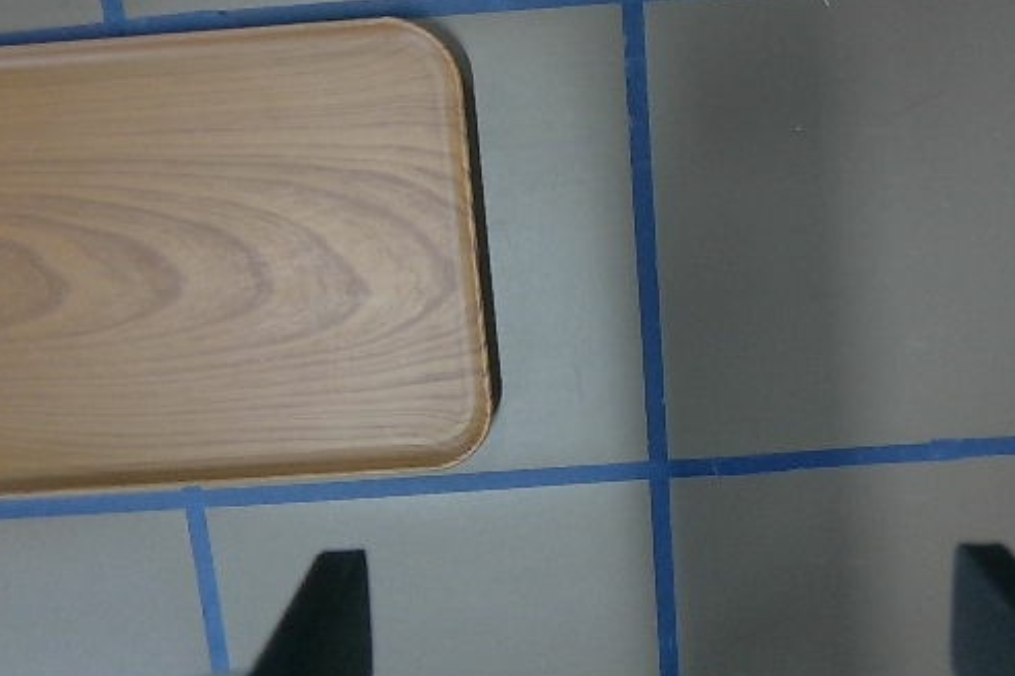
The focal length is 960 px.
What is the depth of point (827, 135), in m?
0.457
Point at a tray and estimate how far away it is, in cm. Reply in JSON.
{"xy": [195, 244], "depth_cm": 46.9}
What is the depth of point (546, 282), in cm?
47.3
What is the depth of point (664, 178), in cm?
46.2
